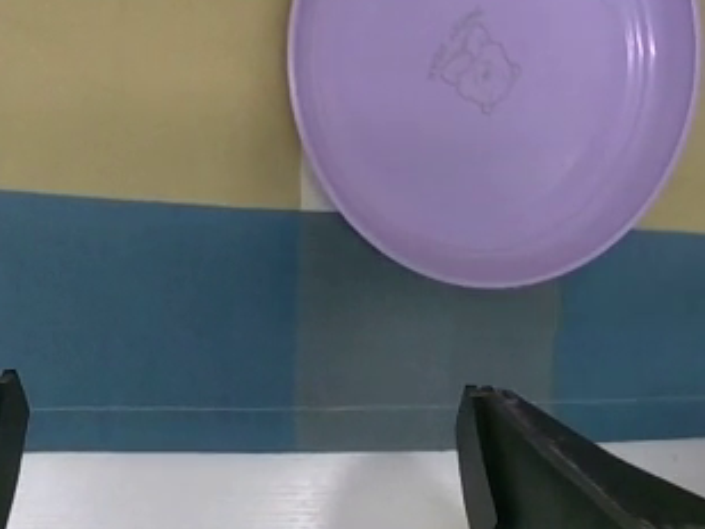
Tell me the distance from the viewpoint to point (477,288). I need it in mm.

432 mm

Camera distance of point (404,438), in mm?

428 mm

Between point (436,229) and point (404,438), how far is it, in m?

0.10 m

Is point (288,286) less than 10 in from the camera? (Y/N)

N

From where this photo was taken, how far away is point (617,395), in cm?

47 cm

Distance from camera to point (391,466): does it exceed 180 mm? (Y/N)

Y

